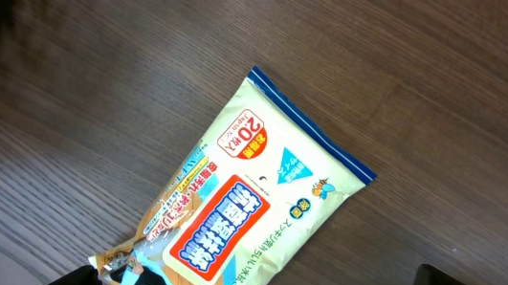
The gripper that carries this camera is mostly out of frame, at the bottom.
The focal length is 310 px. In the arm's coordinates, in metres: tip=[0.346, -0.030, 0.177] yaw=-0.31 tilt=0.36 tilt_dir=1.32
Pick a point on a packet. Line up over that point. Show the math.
Packet: pixel (267, 177)
Where the gripper would land: (258, 195)
Gap right in the image ≈ 0.007 m
Gap up in the image ≈ 0.015 m
Image right, in the arm's axes = (cos(yaw), sin(yaw)) = (cos(-0.31), sin(-0.31)) = (0.952, -0.305)
Image up, in the arm's axes = (-sin(yaw), cos(yaw)) = (0.305, 0.952)
Move = gap right × image right + gap up × image up = 0.007 × (0.952, -0.305) + 0.015 × (0.305, 0.952) = (0.011, 0.012) m
Goal = tip + move = (0.346, -0.030) + (0.011, 0.012) = (0.357, -0.018) m
Length of the move = √(0.011² + 0.012²) = 0.016 m
Lined up before the move (within 0.02 m)? 0.016 < 0.02, so yes
